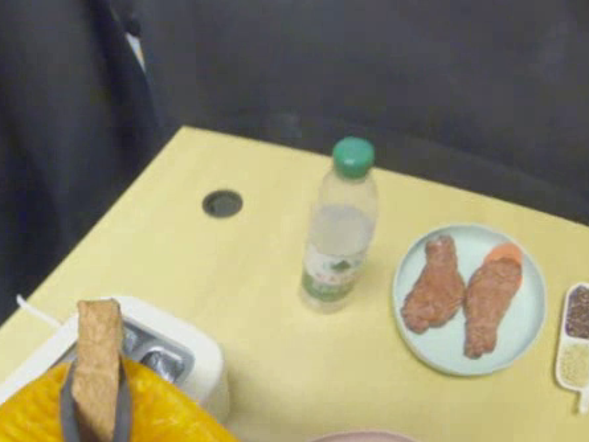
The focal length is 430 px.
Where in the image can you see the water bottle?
(338,226)

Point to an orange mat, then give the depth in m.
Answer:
(170, 438), 0.093 m

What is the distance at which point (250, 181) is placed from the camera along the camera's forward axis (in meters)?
0.59

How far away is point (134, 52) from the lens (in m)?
0.67

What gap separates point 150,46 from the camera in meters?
0.65

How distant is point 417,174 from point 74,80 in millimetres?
591

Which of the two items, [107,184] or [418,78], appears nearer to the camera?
[418,78]

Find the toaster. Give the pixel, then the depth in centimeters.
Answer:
[176, 353], 25.4 centimeters

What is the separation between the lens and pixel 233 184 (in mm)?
587

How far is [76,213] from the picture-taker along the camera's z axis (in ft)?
2.33

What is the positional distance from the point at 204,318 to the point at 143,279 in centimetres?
9.4

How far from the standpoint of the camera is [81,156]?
2.189 ft

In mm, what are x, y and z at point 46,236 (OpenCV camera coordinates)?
(-420, 35, 657)

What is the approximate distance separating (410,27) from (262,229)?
0.37 m

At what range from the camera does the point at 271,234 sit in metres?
0.53

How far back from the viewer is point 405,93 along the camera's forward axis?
2.036 ft

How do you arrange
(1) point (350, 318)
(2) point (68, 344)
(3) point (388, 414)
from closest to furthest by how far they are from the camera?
(2) point (68, 344) → (3) point (388, 414) → (1) point (350, 318)

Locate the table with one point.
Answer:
(249,286)

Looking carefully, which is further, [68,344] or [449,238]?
[449,238]

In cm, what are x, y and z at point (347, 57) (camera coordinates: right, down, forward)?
(9.7, -26.3, 60.1)

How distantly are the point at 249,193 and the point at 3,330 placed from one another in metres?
0.37
